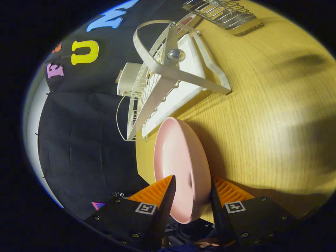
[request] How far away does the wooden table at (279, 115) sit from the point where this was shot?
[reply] 5.8 cm
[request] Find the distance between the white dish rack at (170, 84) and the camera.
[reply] 10.0 cm
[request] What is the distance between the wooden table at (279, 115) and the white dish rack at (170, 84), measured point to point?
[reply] 10.1 cm
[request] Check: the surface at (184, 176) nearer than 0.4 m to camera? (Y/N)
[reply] Y
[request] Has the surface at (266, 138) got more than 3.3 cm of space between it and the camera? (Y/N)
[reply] Y
